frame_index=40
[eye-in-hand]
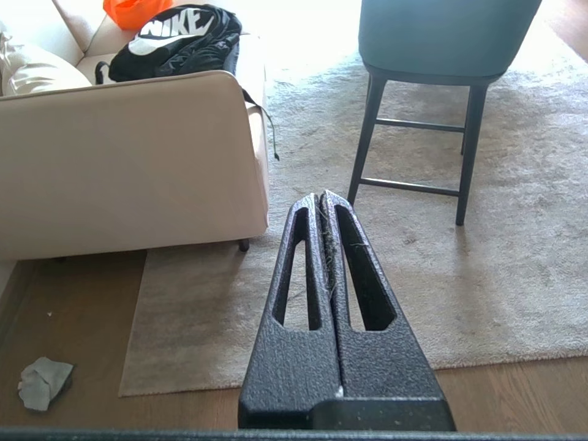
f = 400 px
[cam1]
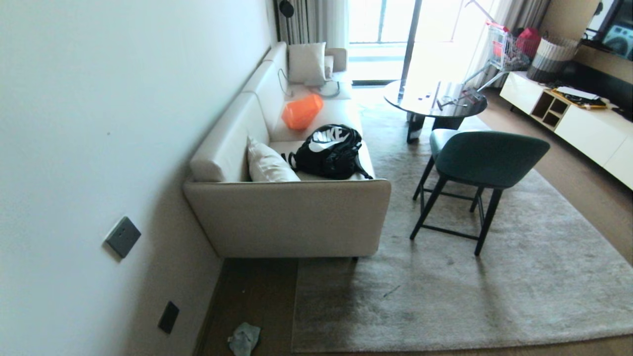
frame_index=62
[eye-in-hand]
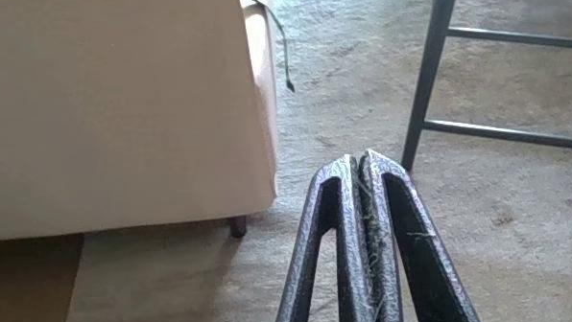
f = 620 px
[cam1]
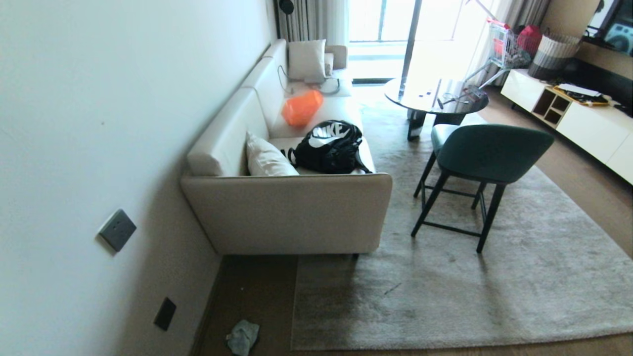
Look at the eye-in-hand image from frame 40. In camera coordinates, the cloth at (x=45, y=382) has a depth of 103.3 centimetres.
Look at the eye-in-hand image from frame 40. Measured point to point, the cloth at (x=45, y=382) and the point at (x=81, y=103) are 75.1 centimetres apart.
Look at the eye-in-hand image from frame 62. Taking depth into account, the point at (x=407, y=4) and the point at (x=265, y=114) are 94.0 centimetres apart.
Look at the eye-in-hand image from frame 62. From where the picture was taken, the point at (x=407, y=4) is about 180.4 centimetres away.
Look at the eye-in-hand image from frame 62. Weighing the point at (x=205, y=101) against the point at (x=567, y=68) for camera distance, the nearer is the point at (x=205, y=101).
